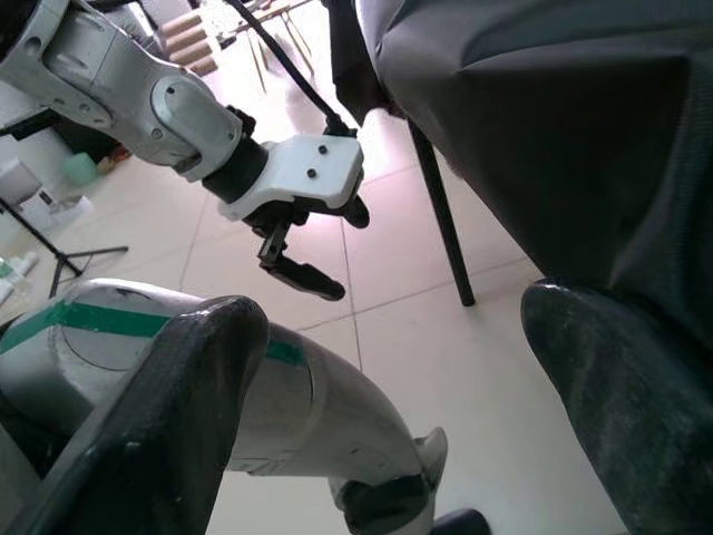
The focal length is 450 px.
Question: Which has the larger depth value, pixel (672, 515) or pixel (20, 52)?
Answer: Pixel (20, 52) is farther.

Question: In this photo, does pixel (37, 39) lie less than 60 cm from the point the shot was taken from?
Answer: Yep.

Question: Pixel (23, 48) is further than pixel (662, 172) by how much? In centimeters, please.
Answer: Looks like 14 cm.

Question: Depth check: is pixel (401, 466) in front of pixel (254, 315) from the camera's point of view?
Answer: Nope.

Question: Measure pixel (254, 315) to pixel (20, 52), straight line. In centimeters, please.
Answer: About 23 cm, straight-line.

Question: What distance is there between pixel (23, 48) and pixel (662, 172)? In centimeters, please.
Answer: approx 28 cm

